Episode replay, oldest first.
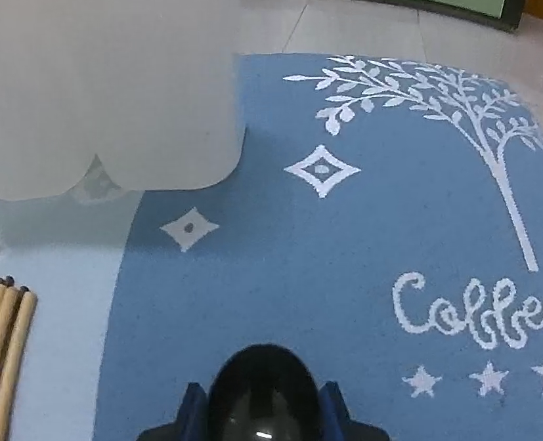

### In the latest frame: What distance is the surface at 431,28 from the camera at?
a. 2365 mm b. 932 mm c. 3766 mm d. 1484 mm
d

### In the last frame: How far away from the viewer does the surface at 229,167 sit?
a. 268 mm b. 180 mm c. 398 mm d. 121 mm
b

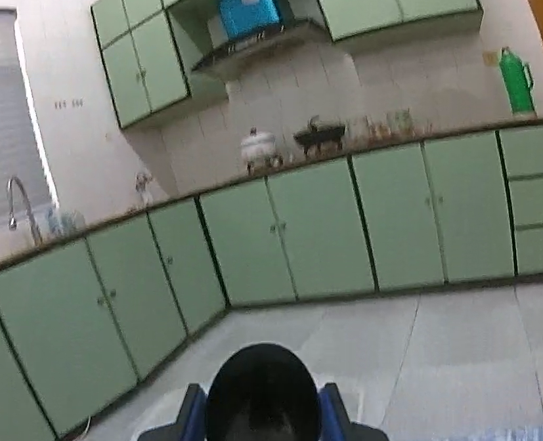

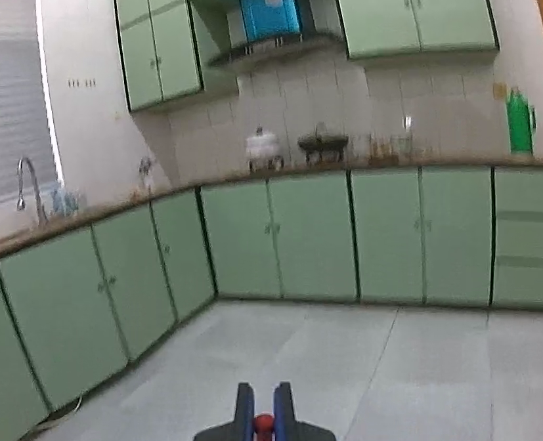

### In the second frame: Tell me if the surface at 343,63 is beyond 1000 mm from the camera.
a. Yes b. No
a

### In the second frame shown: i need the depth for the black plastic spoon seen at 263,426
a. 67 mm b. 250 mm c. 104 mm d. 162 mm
c

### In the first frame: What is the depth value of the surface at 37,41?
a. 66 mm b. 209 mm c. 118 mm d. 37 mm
c

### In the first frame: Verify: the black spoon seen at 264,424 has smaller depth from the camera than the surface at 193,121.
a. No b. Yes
b

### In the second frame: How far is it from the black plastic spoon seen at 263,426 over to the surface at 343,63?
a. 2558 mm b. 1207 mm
a

